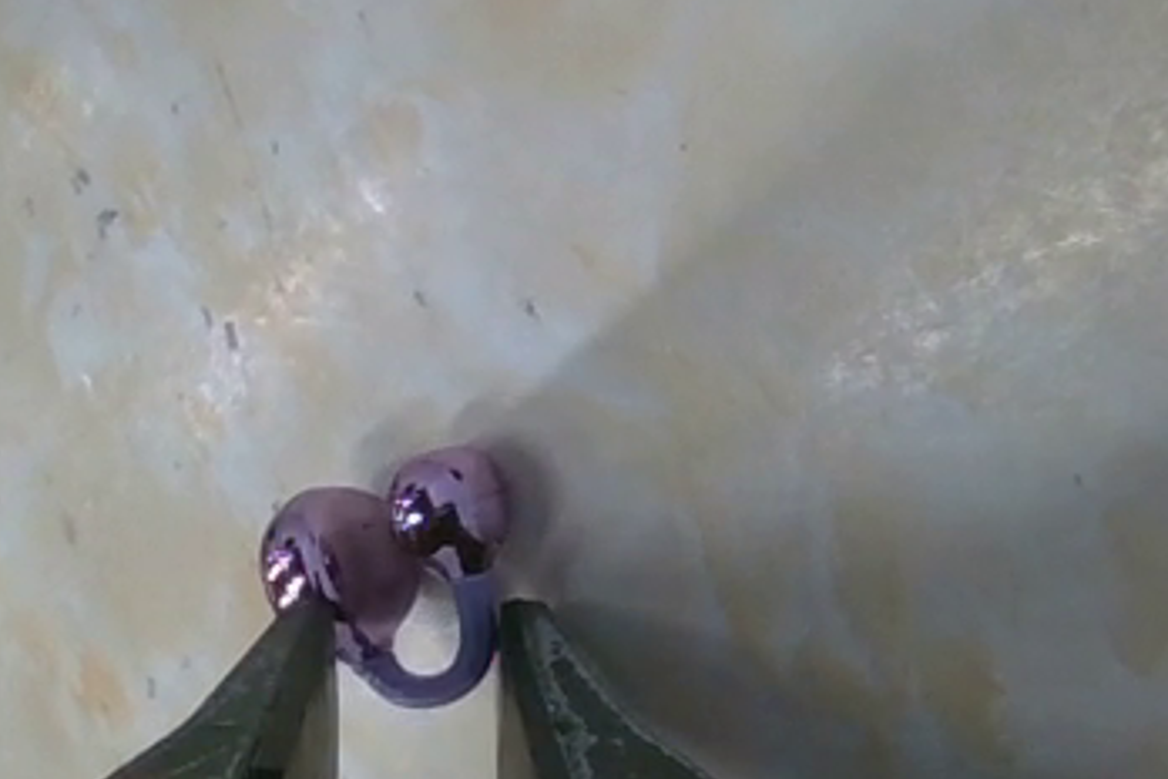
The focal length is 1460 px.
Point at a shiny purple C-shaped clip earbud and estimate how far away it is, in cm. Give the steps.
Position in the image: (354, 548)
Opposite edges: (372, 495), (437, 707)
Size in the image = sqrt((437 - 372)^2 + (707 - 495)^2) = 222 px
Real size ≈ 2.3 cm
Depth = focal length * real size / size in the image = 1460 * 2.3 / 222 = 15.1 cm
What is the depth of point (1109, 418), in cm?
10.5
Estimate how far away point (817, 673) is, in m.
0.128
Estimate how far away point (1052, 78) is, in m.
0.102
